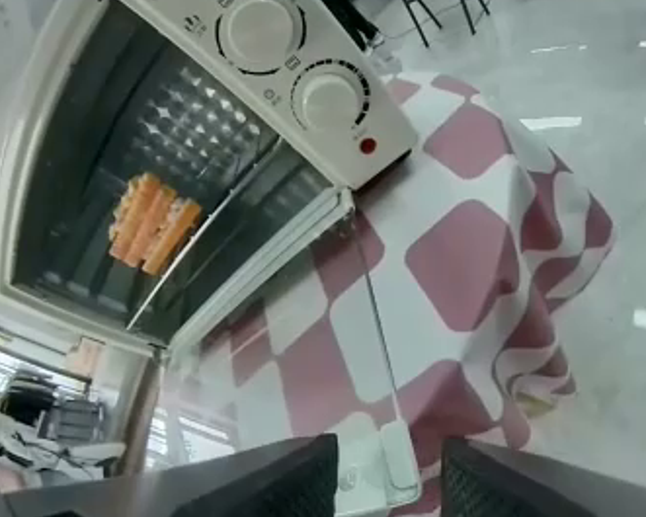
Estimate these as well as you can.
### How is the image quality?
The scene is brightly lit but the image is somewhat soft and blurry.

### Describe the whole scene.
A tilted view shows a white toaster oven with two knobs and an open door on a table covered in a dusky red and white checked cloth. An orange ridged item is inside the oven, and a gripper's dark fingers reach in from the bottom near a white object. A pale, shiny floor and some background clutter are visible around the table.

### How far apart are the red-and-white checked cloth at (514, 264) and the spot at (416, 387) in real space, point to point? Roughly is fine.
Straight line: 9 cm.

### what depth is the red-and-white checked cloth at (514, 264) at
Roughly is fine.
It's 15 cm away.

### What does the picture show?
A white toaster oven with its door open and an orange ridged item inside sits on a checked cloth, with dark gripper fingers at the bottom edge.

